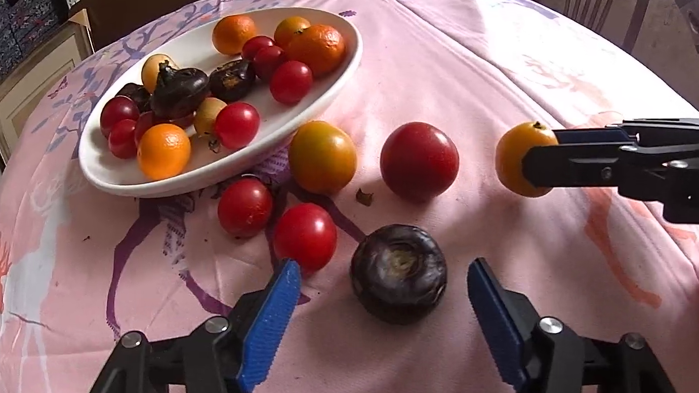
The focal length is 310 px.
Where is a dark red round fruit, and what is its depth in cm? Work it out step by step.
Pixel: (419, 162)
Edge pixels: (390, 134), (445, 189)
Size in the image = √((445 − 390)² + (189 − 134)²) = 78 px
Physical size ≈ 3.9 cm
Distance = focal length × physical size ÷ size in the image = 310 × 3.9 ÷ 78 = 15.5 cm
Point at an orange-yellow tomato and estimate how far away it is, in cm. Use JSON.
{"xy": [523, 136], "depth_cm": 13.7}
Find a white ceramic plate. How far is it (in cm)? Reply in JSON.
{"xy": [115, 175], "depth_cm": 16.4}
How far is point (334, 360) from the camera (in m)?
0.12
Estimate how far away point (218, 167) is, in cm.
14.1
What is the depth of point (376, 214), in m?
0.16
